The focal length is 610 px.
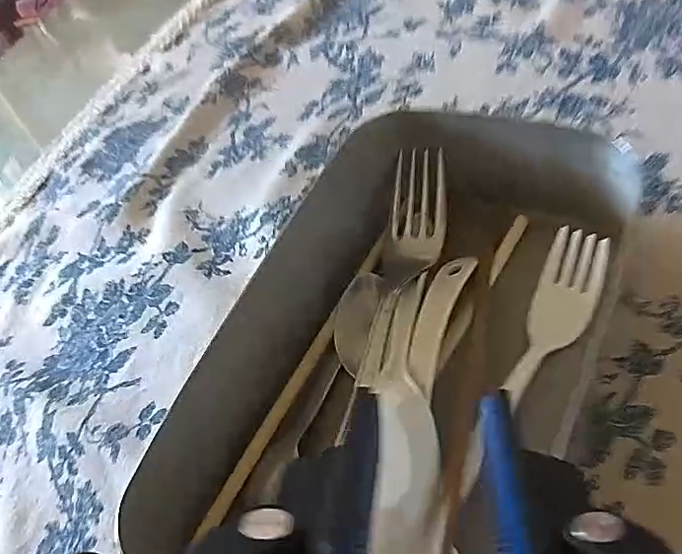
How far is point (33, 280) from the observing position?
0.362 metres

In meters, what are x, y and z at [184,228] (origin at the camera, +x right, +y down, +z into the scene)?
(-0.089, -0.027, 0.335)

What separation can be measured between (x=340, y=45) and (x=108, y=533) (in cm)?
33.3

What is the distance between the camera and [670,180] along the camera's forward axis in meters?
0.250

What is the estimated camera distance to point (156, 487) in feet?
0.619

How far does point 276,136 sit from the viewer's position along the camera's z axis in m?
0.364

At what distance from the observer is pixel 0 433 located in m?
0.292

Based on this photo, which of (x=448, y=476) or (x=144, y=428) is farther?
(x=144, y=428)

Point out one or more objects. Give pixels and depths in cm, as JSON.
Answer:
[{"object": "chopstick", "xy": [450, 504], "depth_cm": 17.8}, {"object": "metal fork", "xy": [418, 210], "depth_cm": 26.4}, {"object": "metal tray", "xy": [258, 307], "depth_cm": 22.2}, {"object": "white plastic fork", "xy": [559, 297], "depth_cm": 22.3}]

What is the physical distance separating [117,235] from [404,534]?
261 mm

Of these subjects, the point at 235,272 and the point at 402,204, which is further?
the point at 235,272

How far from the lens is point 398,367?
0.208 metres

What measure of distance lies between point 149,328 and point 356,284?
4.65 inches

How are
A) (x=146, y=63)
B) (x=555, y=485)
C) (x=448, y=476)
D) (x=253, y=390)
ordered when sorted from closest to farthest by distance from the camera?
(x=555, y=485) → (x=448, y=476) → (x=253, y=390) → (x=146, y=63)

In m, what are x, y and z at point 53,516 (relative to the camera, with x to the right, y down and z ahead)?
(-0.139, 0.112, 0.249)

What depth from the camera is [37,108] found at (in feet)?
1.766

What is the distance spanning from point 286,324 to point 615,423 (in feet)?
0.421

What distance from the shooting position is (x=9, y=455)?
281mm
